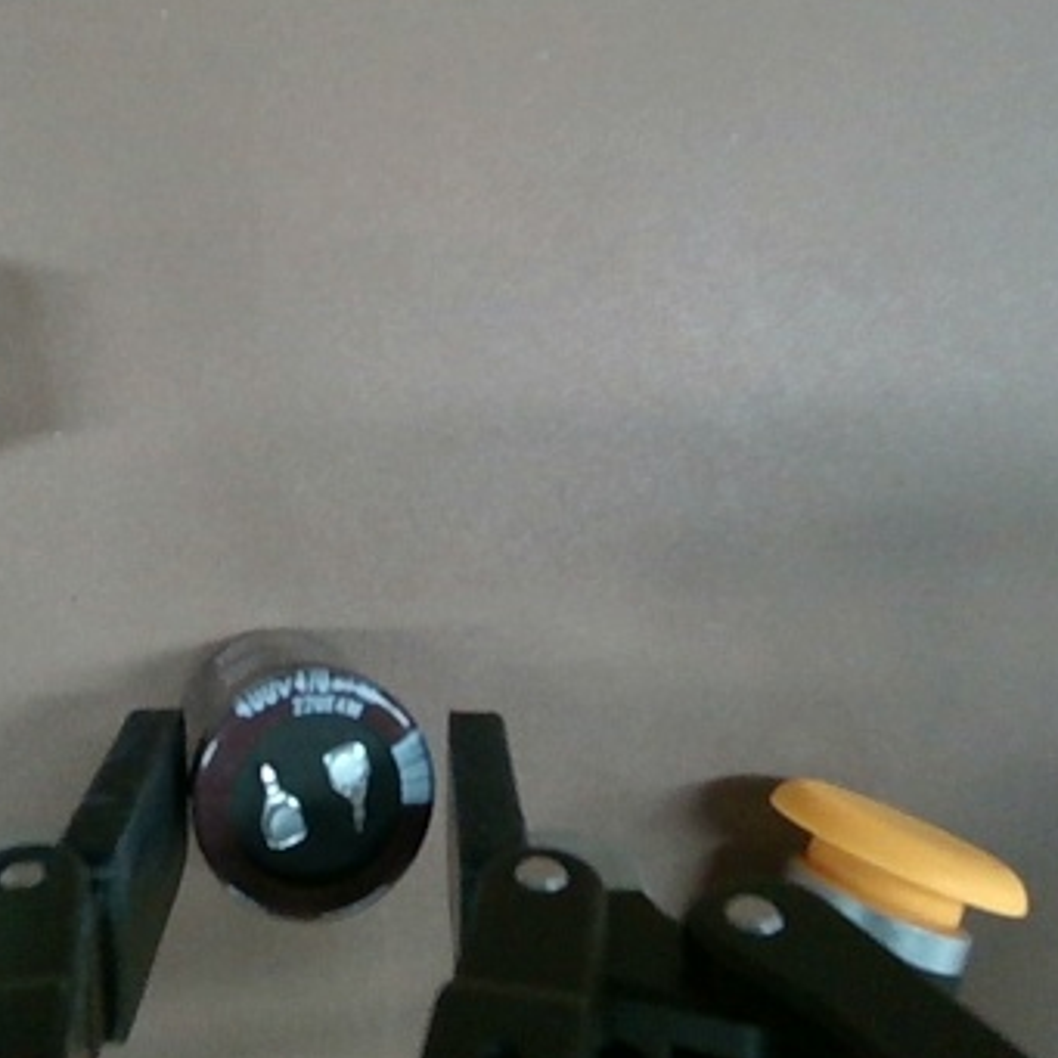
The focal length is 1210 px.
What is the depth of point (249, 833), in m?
0.139
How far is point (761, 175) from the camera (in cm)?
21.3
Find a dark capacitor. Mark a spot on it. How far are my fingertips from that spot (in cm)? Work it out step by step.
Where the fingertips would meet: pixel (312, 824), depth ≈ 16.4 cm
Dark capacitor: pixel (314, 792), depth ≈ 14.0 cm
Forward = object depth − fingertip depth = 14.0 − 16.4 = -2.4 cm
Right of the fingertips ≈ 0.2 cm
Down from the fingertips ≈ -1.3 cm
Total distance = √(forward² + right² + down²) = √((-2.4)² + 0.2² + (-1.3)²) = 2.7 cm
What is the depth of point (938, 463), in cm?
21.5
